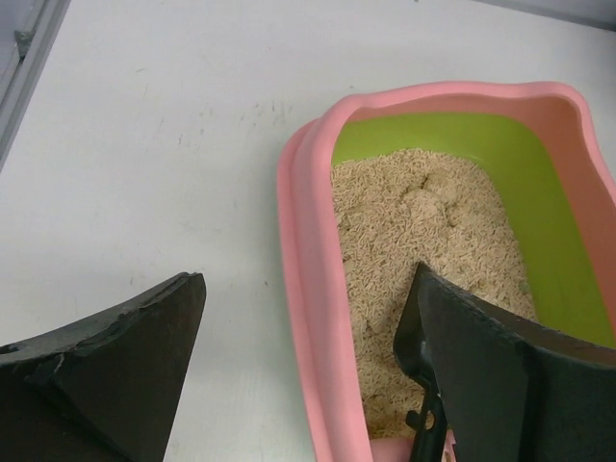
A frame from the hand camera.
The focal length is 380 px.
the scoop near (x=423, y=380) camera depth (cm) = 29.0
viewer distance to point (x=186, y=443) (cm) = 34.0
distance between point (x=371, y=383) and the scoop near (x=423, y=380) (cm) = 7.5
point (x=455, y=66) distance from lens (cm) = 48.1
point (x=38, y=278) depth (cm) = 36.3
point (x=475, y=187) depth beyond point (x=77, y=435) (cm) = 35.1
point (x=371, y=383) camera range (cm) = 35.3
